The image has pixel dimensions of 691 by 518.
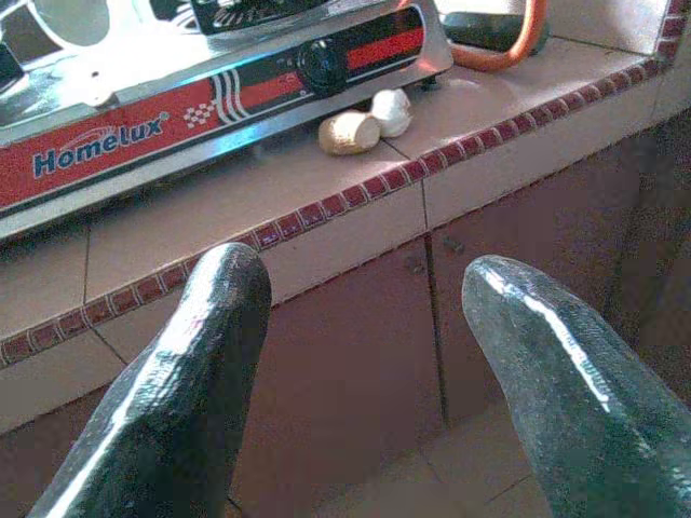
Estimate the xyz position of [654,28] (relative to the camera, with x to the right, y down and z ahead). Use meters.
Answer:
(0.288, -0.216, 0.412)

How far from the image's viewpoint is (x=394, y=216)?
377mm

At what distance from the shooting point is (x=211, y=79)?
38.1 cm

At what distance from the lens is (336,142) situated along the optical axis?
38.3cm

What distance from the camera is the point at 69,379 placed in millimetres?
327

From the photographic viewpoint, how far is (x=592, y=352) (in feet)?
0.206

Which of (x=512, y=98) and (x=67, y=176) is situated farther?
(x=512, y=98)

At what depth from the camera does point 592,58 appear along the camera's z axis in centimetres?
44.8

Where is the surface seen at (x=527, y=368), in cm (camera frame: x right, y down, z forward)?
(3.1, 1.9, 7.5)

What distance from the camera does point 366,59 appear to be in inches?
16.38

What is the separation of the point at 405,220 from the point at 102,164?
0.262 metres

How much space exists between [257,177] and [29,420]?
0.263 meters

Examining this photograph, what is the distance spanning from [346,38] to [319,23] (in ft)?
0.093

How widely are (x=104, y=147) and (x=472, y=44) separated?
1.421 feet

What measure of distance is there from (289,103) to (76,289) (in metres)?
0.237

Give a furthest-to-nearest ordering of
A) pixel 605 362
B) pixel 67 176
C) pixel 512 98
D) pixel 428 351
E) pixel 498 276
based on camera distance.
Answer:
1. pixel 428 351
2. pixel 512 98
3. pixel 67 176
4. pixel 498 276
5. pixel 605 362

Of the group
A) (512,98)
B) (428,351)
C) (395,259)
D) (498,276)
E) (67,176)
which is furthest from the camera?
(428,351)

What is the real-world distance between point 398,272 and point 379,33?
244 mm

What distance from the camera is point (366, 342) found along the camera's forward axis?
54.2 cm

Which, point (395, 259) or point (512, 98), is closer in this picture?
point (512, 98)

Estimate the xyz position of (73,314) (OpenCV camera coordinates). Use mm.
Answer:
(-198, 41, 311)

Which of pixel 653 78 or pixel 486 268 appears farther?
pixel 653 78

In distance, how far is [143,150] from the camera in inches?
14.69
